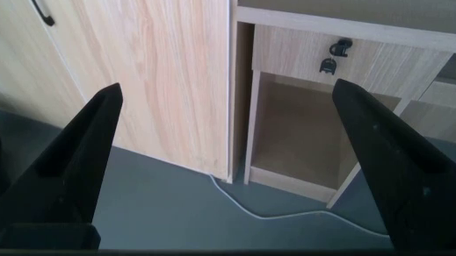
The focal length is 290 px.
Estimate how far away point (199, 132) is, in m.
0.728
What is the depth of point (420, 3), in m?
0.423
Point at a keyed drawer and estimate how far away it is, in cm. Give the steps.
Position in the image: (394, 68)
Opposite edges: (254, 48), (434, 76)
Span in the image = sqrt((434 - 254)^2 + (76 - 48)^2) = 182 px
Physical span: about 28.0 cm
Distance = focal length * physical span / span in the image = 290 * 28.0 / 182 = 44.6 cm
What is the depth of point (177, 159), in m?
0.870
